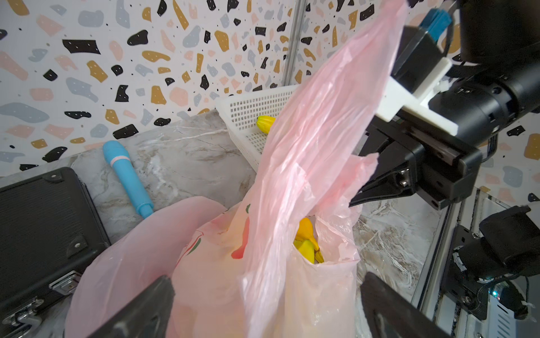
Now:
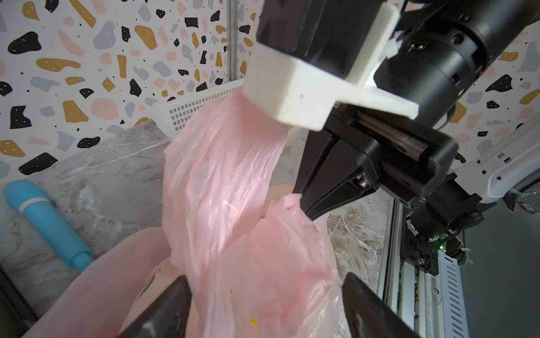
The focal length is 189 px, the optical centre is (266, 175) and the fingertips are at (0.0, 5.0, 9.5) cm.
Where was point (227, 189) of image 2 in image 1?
[302, 151]
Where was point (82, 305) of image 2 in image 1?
[146, 240]
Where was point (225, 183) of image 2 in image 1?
[304, 146]
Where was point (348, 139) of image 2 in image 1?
[401, 142]
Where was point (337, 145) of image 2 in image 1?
[391, 145]
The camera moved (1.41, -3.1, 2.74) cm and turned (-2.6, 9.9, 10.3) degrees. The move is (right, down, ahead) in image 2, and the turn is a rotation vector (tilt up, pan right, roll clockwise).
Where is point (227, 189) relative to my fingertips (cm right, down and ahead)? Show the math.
Match in image 1: (302, 151)
Lens distortion: small
With the camera's turn undone = (302, 151) rotated by (2.6, -9.9, -10.3) degrees = (264, 140)
Disparity in y = 140 − 189 = -49 px
Pixels from centre = 140 − 175 = -35 px
Depth = (focal length × move down − pixels from centre × move ahead) / disparity = (189 × (-3.1) − (-35) × 2.74) / (-49) = (-585.9 − (-95.9)) / (-49) = -490 / (-49) = 10.0 cm
Right of the camera = (x − centre x) × depth / focal length = (227 − 266) × 10.0 / 189 = -2.1 cm
Down from the camera = (y − centre y) × depth / focal length = (189 − 175) × 10.0 / 189 = 0.7 cm
Offset = (right, down, depth) − fingertips = (-2.1, 0.7, 10.0) − (0.0, 5.0, 9.5) = (-2.1, -4.3, 0.5) cm
Would the fingertips close on that exact spot? no
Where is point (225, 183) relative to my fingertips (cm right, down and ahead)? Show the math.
Match in image 1: (304, 146)
Lens distortion: small
With the camera's turn undone = (304, 146) rotated by (2.6, -9.9, -10.3) degrees = (265, 134)
Disparity in y = 134 − 183 = -49 px
Pixels from centre = 134 − 175 = -41 px
Depth = (focal length × move down − pixels from centre × move ahead) / disparity = (189 × (-3.1) − (-41) × 2.74) / (-49) = (-585.9 − (-112.34)) / (-49) = -473.56 / (-49) = 9.7 cm
Right of the camera = (x − centre x) × depth / focal length = (225 − 266) × 9.7 / 189 = -2.1 cm
Down from the camera = (y − centre y) × depth / focal length = (183 − 175) × 9.7 / 189 = 0.4 cm
Offset = (right, down, depth) − fingertips = (-2.1, 0.4, 9.7) − (0.0, 5.0, 9.5) = (-2.1, -4.6, 0.2) cm
Would the fingertips close on that exact spot? no
